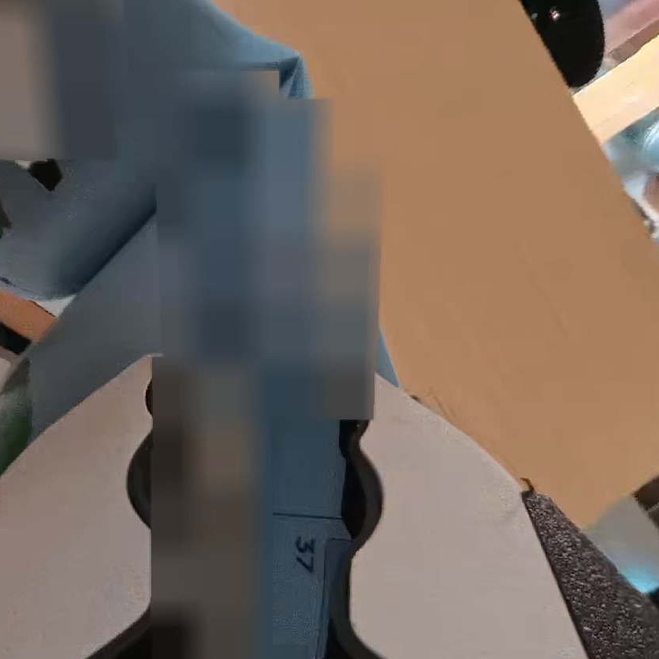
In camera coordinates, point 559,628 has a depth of 71 millimetres.
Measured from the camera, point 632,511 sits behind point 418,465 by 3443 millimetres.
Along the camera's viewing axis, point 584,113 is 2912 millimetres out.
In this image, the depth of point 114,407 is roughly 105 millimetres.
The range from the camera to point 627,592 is 77 millimetres.
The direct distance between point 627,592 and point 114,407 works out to 80 millimetres.
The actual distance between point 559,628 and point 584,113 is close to 3127 millimetres.
